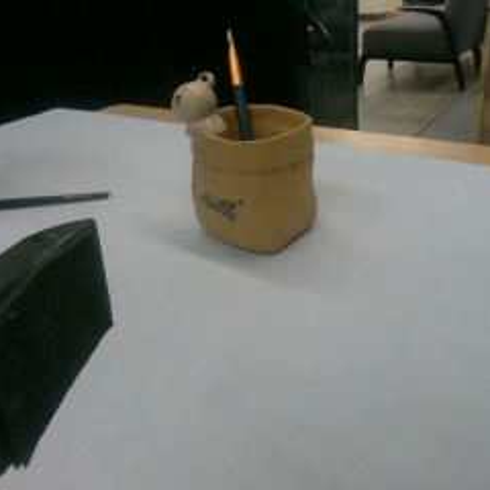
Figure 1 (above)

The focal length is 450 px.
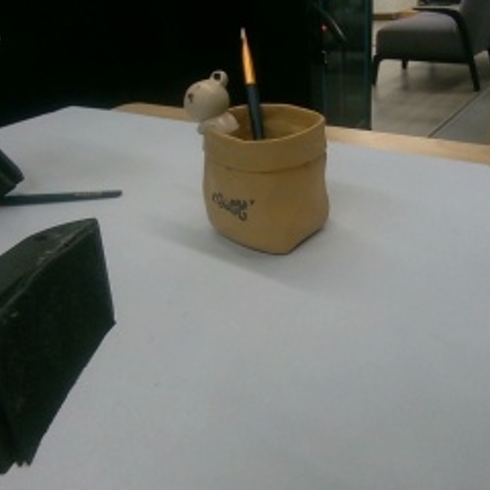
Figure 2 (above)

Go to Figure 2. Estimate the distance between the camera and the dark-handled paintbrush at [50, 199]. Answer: 379 millimeters.
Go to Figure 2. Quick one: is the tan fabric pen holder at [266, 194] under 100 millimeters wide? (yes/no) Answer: Yes.
